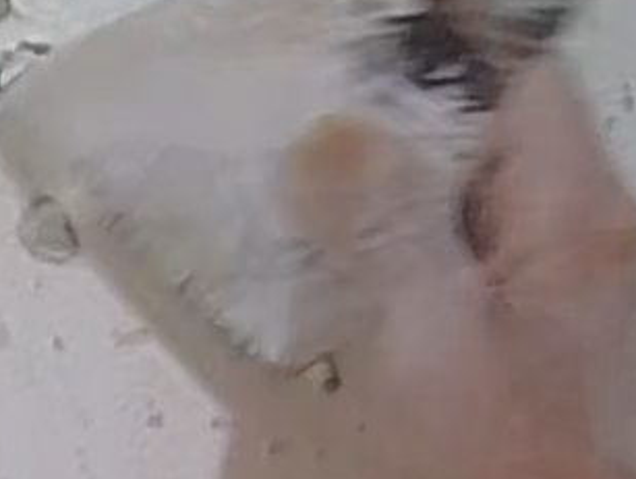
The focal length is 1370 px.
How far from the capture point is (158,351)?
1.099 ft

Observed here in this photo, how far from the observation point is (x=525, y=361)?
27.2cm

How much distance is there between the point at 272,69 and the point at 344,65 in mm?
15

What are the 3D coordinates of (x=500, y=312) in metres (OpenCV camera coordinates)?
(0.037, 0.014, 0.275)

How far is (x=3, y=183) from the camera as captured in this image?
304 millimetres

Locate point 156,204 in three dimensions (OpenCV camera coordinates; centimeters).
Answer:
(-3.6, -0.8, 30.3)

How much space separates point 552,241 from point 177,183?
0.273 feet

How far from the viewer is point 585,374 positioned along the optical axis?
271mm

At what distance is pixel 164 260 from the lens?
0.311 metres

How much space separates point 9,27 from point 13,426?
0.092m

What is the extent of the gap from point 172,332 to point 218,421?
0.028 meters

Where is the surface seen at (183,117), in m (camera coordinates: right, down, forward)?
(-0.029, -0.026, 0.293)

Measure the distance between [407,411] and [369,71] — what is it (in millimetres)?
70

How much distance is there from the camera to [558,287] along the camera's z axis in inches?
10.70

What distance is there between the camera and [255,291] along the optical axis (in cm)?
31.4

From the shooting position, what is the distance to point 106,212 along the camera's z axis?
0.303 m

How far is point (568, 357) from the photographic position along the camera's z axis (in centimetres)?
27.1
